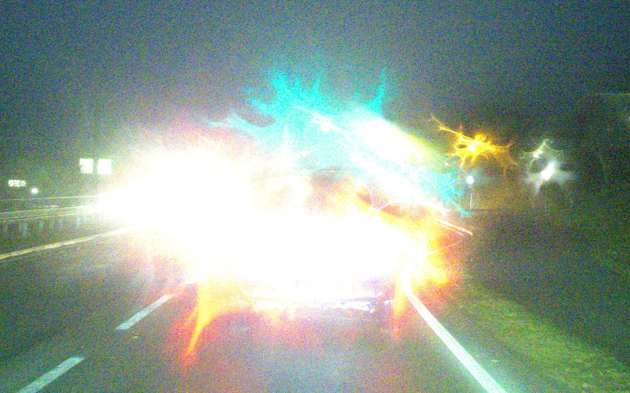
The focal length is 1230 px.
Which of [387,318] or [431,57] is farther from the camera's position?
[431,57]

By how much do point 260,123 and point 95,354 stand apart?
266cm

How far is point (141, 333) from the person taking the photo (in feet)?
42.0

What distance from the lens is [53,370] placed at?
967cm

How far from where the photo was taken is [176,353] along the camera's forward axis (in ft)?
36.7

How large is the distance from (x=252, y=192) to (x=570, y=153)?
192 ft

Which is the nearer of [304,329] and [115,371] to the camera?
[115,371]

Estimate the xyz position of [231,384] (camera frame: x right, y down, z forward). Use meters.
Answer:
(-0.65, 1.44, 9.50)

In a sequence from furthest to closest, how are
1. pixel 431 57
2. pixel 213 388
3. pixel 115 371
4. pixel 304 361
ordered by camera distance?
pixel 431 57
pixel 304 361
pixel 115 371
pixel 213 388

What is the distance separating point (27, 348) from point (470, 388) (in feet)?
14.0

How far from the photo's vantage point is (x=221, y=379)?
9.76 meters

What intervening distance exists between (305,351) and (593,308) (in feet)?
14.2

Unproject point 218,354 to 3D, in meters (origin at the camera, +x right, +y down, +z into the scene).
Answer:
(-0.89, 1.45, 11.36)

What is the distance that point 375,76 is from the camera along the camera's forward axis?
78.6m

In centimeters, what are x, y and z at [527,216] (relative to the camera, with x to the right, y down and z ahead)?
(1186, 111, 6898)

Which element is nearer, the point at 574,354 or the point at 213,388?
the point at 213,388

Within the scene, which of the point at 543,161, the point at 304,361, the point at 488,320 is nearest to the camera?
the point at 304,361

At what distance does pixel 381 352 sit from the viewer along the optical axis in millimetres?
11685

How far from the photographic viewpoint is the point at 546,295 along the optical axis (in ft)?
53.2

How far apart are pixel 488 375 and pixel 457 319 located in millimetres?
4227

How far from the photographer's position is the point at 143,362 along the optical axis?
414 inches

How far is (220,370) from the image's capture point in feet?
33.2

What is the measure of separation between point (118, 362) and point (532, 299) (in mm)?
6186
